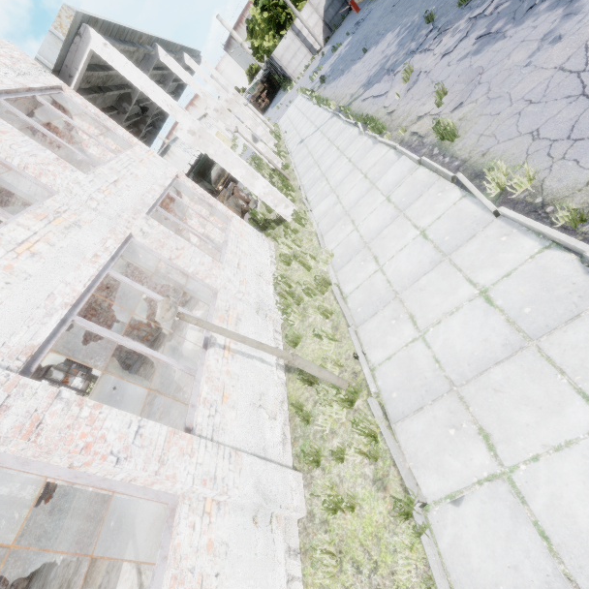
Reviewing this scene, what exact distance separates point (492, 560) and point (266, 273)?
8098mm

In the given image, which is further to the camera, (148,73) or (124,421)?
(148,73)

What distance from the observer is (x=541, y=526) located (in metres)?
2.69

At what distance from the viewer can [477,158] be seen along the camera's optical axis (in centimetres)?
586

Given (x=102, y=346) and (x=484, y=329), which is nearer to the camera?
(x=484, y=329)

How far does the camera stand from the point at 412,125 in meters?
8.55

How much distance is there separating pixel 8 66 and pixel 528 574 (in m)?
12.5

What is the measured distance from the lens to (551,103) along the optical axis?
5.19 meters

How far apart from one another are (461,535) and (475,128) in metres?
6.97

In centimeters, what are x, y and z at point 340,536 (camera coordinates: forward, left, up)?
(398, -60, -314)

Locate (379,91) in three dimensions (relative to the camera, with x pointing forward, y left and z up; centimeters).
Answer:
(1202, -325, 777)

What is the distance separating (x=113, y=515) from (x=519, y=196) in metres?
10.1

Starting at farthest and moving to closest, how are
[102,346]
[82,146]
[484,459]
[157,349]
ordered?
1. [102,346]
2. [157,349]
3. [82,146]
4. [484,459]

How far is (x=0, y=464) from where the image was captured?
9.55 ft

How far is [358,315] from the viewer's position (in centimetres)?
604

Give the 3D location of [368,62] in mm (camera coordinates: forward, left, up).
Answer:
(15772, -3720, 11645)

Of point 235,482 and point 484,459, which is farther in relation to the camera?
point 235,482

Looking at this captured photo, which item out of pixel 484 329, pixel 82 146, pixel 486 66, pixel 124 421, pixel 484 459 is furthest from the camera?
pixel 82 146

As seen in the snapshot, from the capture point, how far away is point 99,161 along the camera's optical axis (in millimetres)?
9673

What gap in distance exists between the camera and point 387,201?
24.4 feet

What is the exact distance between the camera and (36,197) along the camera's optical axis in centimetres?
589

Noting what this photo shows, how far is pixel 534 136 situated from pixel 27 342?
7.87 metres

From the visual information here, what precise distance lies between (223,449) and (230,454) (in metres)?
0.12
